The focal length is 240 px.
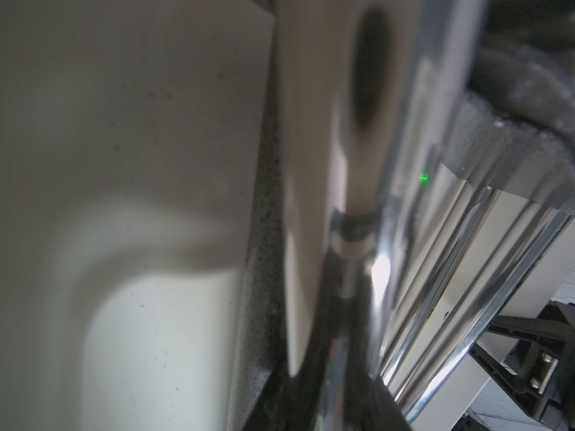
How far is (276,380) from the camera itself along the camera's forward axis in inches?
3.03

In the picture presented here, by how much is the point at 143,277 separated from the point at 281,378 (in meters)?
0.055

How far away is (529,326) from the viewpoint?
14.5cm

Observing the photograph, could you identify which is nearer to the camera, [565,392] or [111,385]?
[111,385]

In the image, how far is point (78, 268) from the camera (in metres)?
0.075

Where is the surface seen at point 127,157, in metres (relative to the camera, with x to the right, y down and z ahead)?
(-0.041, -0.014, 0.069)

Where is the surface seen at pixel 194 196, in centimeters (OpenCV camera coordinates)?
(-2.9, -0.5, 8.2)

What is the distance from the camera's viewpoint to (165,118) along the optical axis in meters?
0.069

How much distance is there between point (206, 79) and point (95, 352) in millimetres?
91

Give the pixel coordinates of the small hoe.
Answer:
[346, 284]

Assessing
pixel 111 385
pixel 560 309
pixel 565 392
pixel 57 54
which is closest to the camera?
pixel 57 54

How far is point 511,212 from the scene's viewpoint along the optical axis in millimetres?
131

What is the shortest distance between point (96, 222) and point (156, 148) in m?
0.025

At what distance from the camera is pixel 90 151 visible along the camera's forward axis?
0.215 feet

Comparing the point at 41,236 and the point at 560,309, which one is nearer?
the point at 41,236

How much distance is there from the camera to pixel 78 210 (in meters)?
0.069

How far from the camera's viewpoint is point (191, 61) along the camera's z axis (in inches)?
2.61
